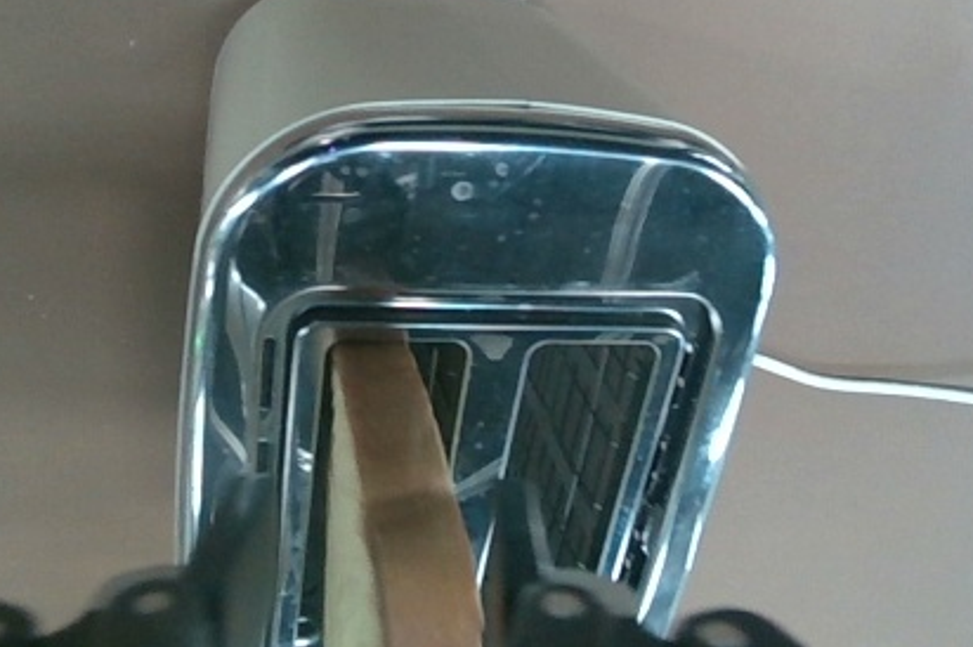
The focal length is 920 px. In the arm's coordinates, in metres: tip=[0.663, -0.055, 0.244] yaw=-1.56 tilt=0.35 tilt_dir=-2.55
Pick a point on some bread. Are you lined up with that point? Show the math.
Bread: pixel (395, 551)
Going straight down, the gripper lands at: (349, 353)
Offset right in the picture ≈ 0.002 m
Offset up in the picture ≈ -0.014 m
Picture right, in the arm's axes = (cos(yaw), sin(yaw)) = (cos(-1.56), sin(-1.56)) = (0.011, -1.000)
Picture up, in the arm's axes = (-sin(yaw), cos(yaw)) = (1.000, 0.011)
Move = offset right × picture right + offset up × picture up = 0.002 × (0.011, -1.000) + (-0.014) × (1.000, 0.011) = (-0.014, -0.002) m
New position = tip + move = (0.663, -0.055) + (-0.014, -0.002) = (0.649, -0.057) m
Distance to move = √((-0.014)² + (-0.002)²) = 0.014 m
Lined up (within 0.02 m)? 0.014 < 0.02, so yes
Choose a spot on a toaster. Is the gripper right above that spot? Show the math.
Toaster: pixel (466, 244)
Going straight down, the gripper lands at: (349, 353)
Offset right in the picture ≈ 0.029 m
Offset up in the picture ≈ 0.024 m
Picture right, in the arm's axes = (cos(yaw), sin(yaw)) = (cos(-1.56), sin(-1.56)) = (0.011, -1.000)
Picture up, in the arm's axes = (-sin(yaw), cos(yaw)) = (1.000, 0.011)
Move = offset right × picture right + offset up × picture up = 0.029 × (0.011, -1.000) + 0.024 × (1.000, 0.011) = (0.024, -0.029) m
New position = tip + move = (0.663, -0.055) + (0.024, -0.029) = (0.687, -0.084) m
Distance to move = √(0.024² + (-0.029)²) = 0.038 m
Lined up (within 0.02 m)? 0.038 ≥ 0.02, so no
